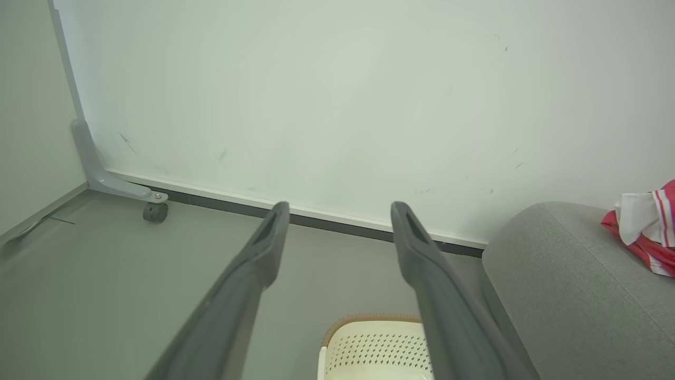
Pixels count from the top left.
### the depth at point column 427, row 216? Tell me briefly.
77.6 centimeters.

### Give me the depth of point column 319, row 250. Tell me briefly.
That's 74.5 centimeters.

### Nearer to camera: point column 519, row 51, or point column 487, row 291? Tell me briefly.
Point column 519, row 51 is closer.

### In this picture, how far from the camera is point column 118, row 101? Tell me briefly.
Approximately 60.5 centimeters.

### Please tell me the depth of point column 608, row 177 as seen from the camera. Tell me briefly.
69.1 centimeters.

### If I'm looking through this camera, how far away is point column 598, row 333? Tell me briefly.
Roughly 39.0 centimeters.

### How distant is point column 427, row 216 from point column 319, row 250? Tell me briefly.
Straight line: 34.0 centimeters.

